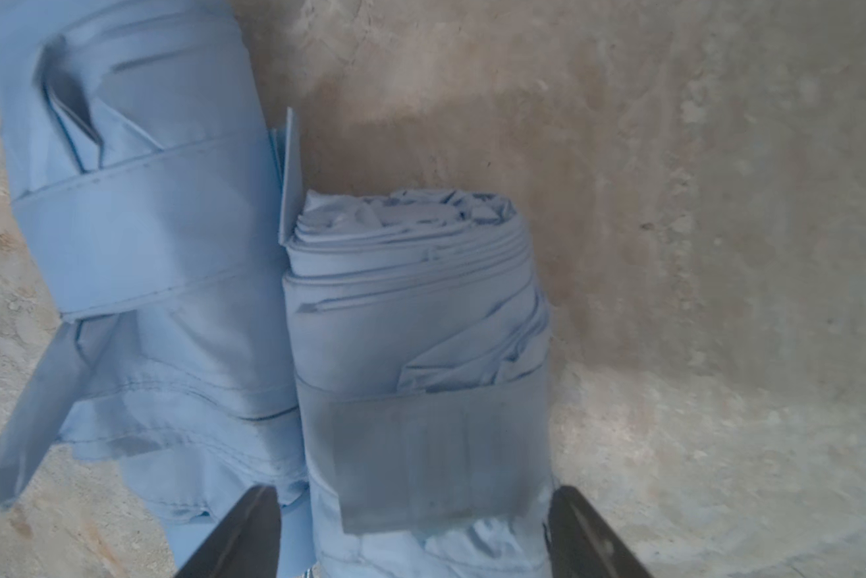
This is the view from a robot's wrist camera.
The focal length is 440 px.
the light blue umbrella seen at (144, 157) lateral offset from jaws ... left 6 centimetres
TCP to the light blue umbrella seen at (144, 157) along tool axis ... 3 centimetres
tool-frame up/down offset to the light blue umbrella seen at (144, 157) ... up 6 centimetres
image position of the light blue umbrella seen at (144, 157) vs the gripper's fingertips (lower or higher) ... higher
